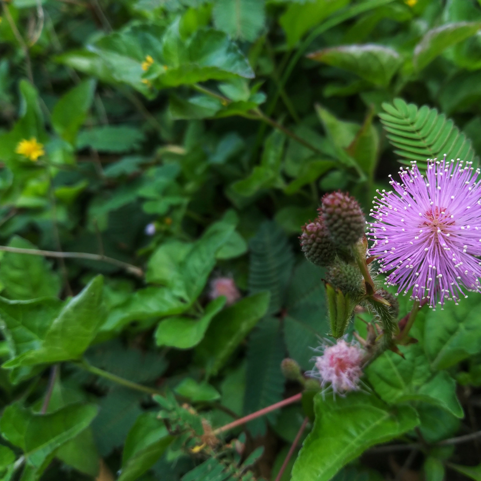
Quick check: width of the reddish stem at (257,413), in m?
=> Roughly 0.001 meters
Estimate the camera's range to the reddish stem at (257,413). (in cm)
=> Roughly 9.2 centimeters
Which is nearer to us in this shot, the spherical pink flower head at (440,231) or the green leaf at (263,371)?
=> The spherical pink flower head
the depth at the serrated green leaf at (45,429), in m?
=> Roughly 0.093 meters
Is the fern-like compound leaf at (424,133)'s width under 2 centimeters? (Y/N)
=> Y
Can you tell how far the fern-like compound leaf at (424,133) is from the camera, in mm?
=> Roughly 83 millimeters
